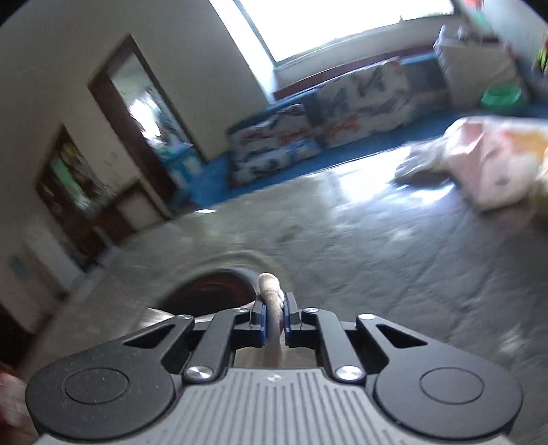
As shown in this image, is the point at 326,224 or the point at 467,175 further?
the point at 326,224

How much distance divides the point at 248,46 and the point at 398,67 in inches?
48.00

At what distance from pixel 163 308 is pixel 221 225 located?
0.186m

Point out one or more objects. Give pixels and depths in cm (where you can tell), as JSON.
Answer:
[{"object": "cream cloth", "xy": [272, 301]}, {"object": "grey quilted cover", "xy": [394, 260], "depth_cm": 21.1}]

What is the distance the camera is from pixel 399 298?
17.9cm

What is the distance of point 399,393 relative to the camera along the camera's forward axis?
4.6 cm

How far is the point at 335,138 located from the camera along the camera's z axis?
4.912ft

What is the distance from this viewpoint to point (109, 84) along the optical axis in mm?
2037

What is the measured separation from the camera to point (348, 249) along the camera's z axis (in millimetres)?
254

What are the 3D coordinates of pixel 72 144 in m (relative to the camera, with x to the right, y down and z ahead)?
(-2.769, -1.268, 2.534)

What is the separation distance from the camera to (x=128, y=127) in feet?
7.573

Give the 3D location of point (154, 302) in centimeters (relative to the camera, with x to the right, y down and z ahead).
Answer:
(-18.8, 10.3, 36.3)

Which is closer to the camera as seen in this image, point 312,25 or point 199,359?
point 199,359

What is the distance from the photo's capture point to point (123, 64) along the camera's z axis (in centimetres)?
194.9

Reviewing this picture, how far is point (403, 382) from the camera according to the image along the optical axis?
0.049 meters

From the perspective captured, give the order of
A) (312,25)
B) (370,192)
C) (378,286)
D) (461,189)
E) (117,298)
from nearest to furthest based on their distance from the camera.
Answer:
(378,286)
(461,189)
(370,192)
(117,298)
(312,25)

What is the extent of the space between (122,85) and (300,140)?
2582 millimetres

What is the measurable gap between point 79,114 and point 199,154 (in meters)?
1.813
